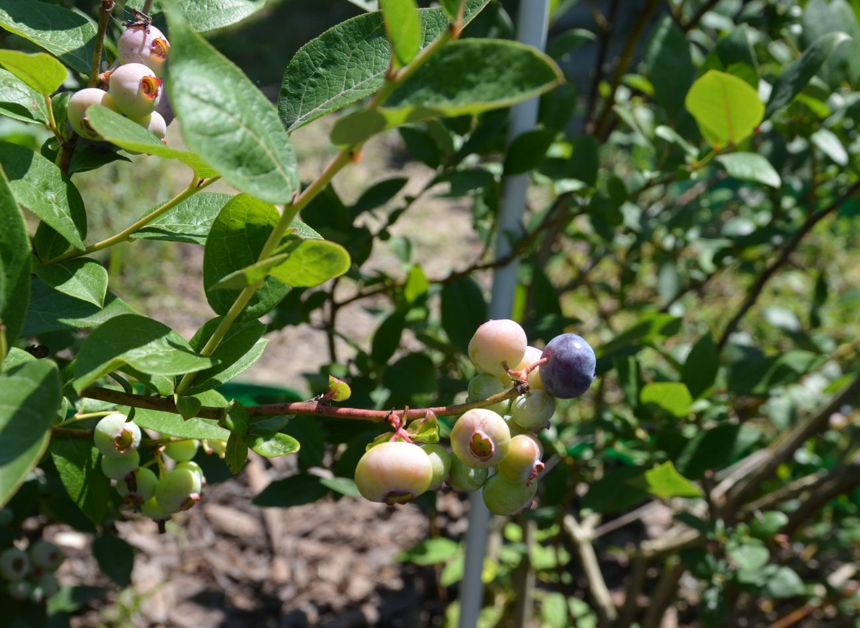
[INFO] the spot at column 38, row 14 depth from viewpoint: 31.3 centimetres
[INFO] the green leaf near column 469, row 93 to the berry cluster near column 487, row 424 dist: 7.5 centimetres
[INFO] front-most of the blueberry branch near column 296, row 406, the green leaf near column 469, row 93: The green leaf
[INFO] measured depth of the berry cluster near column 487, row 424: 26.6 centimetres
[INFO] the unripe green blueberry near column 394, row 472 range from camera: 25.8 centimetres
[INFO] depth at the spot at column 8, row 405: 23.2 centimetres
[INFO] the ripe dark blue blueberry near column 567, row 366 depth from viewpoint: 27.0 centimetres
